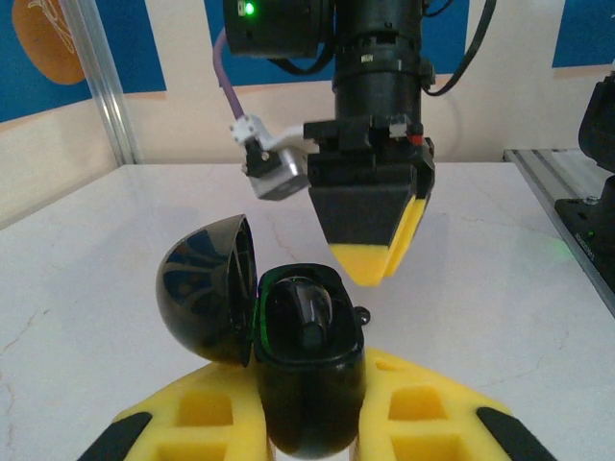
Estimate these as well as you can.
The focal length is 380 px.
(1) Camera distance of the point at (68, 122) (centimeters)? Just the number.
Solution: 66.9
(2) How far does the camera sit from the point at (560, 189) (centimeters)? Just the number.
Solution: 48.0
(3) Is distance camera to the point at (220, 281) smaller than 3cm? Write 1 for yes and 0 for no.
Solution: 0
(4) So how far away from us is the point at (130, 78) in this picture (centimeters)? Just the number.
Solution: 72.6
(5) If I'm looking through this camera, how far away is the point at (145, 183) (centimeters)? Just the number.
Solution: 64.2
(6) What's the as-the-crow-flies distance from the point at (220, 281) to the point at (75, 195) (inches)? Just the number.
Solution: 26.5
